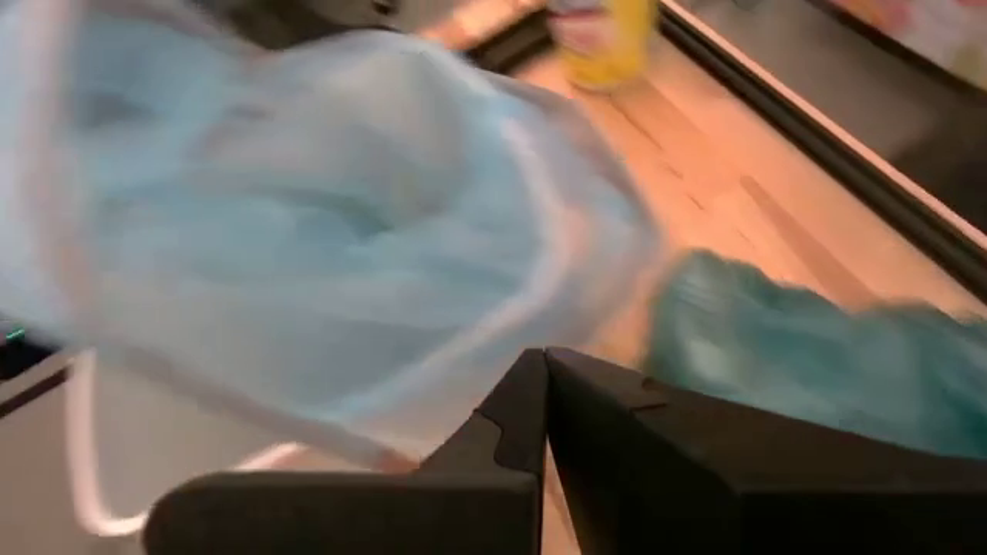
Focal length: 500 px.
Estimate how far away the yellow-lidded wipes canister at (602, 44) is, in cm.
54.5
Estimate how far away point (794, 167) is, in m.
0.468
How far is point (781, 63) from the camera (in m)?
1.468
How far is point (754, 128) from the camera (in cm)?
50.0
